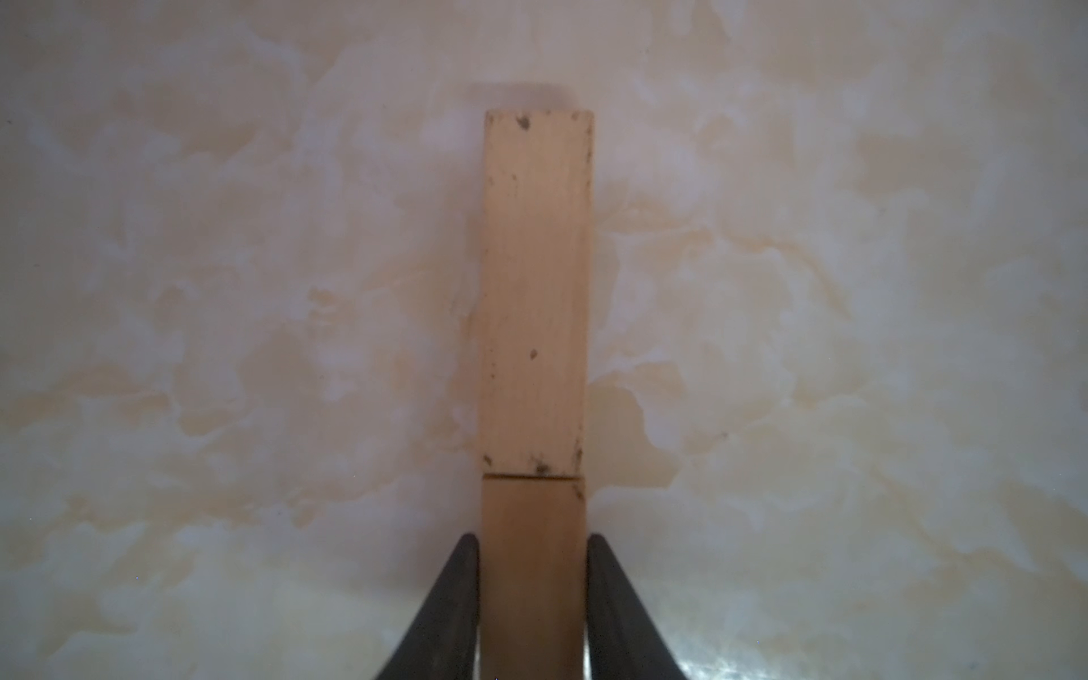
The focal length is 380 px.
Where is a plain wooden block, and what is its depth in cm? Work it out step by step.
Location: (533, 589)
Opposite edges: (480, 577), (584, 578)
Apparent span = sqrt((584 - 480)^2 + (578 - 577)^2) = 104 px
Actual span: about 2.2 cm
Distance from the camera = focal length * actual span / apparent span = 380 * 2.2 / 104 = 8.0 cm
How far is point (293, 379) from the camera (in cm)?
10.1
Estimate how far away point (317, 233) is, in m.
0.100
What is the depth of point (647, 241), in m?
0.097
